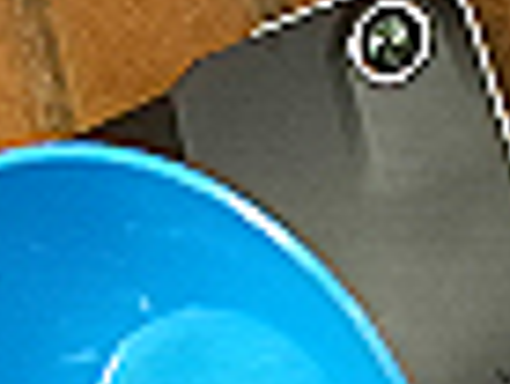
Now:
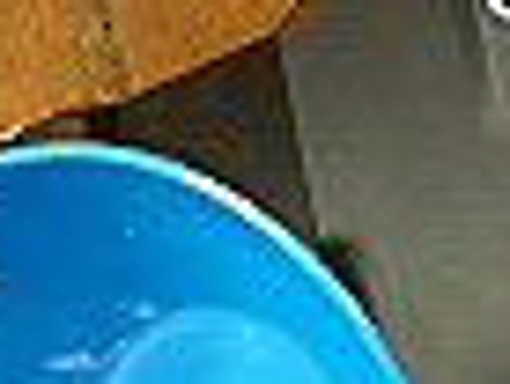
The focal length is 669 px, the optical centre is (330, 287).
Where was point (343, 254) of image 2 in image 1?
hidden
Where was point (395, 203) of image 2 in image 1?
hidden
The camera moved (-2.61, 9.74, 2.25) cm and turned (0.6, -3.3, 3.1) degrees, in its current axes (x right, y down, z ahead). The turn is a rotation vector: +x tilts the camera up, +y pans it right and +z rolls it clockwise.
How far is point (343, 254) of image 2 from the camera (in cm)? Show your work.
Same point in image 1: hidden, so can't triangulate
Depth ≈ 46.8 cm
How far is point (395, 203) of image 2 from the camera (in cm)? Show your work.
Same point in image 1: hidden, so can't triangulate
Depth ≈ 45.7 cm
